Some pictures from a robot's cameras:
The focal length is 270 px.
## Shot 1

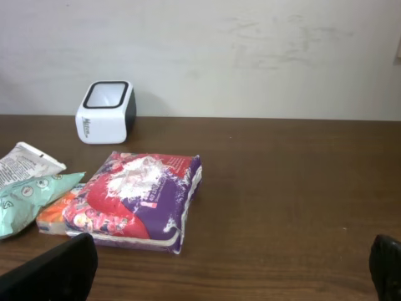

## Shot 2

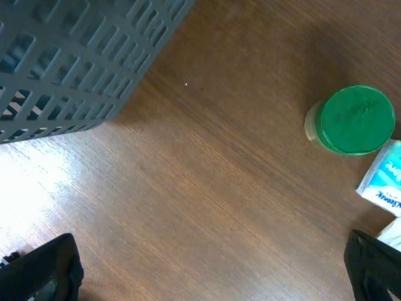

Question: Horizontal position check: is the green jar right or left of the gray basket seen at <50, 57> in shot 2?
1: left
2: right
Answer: 2: right

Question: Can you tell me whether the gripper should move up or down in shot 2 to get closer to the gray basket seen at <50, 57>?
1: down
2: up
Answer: 2: up

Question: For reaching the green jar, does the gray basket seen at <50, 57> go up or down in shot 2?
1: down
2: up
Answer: 1: down

